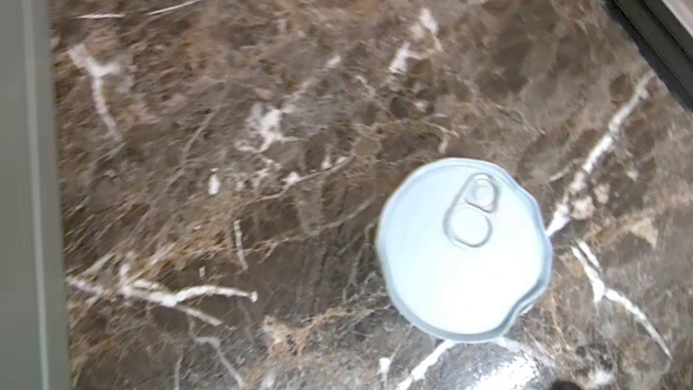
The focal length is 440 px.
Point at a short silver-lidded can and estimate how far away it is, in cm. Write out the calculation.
Location: (466, 250)
Opposite edges: (399, 312), (523, 189)
Size in pixels = √((523 - 399)² + (312 - 189)²) = 175 px
Physical size ≈ 7.5 cm
Depth = focal length · physical size / size in pixels = 440 · 7.5 / 175 = 18.9 cm
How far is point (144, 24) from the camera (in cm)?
29.1
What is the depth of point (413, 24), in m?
0.28
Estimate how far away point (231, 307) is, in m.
0.26
